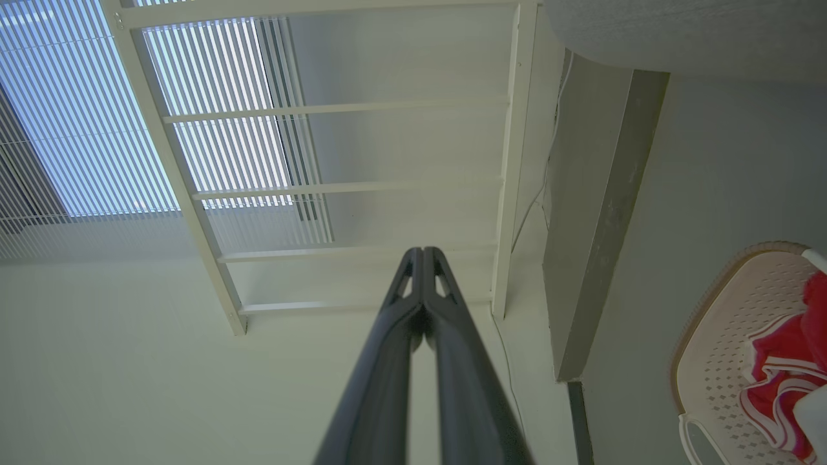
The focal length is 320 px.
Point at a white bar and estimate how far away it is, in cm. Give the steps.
Pixel: (492, 101)
Opposite edges: (163, 118), (508, 100)
Size in the image = √((508 − 163)² + (118 − 100)²) = 345 px
Actual size ≈ 80.0 cm
Distance = focal length × actual size / size in the image = 320 × 80.0 / 345 = 74.2 cm
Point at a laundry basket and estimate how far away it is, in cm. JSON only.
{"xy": [756, 289], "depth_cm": 33.8}
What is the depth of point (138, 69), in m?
0.662
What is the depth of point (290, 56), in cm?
74.6
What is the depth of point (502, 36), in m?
0.789
